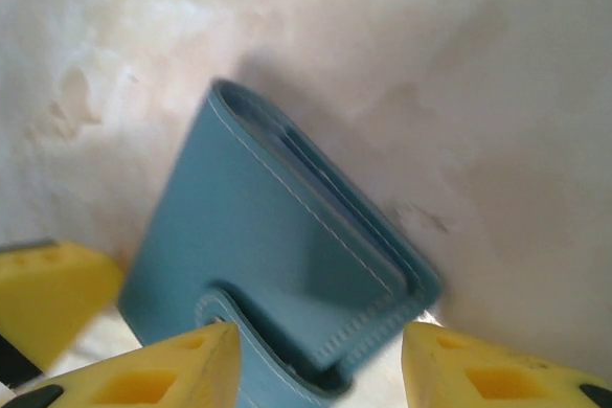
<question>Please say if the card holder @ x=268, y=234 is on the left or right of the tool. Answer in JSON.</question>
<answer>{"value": "left"}</answer>
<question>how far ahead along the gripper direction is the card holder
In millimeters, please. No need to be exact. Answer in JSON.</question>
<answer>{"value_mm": 18}</answer>
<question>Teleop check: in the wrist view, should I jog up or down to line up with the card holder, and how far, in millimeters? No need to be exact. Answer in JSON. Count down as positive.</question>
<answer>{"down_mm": -17}</answer>
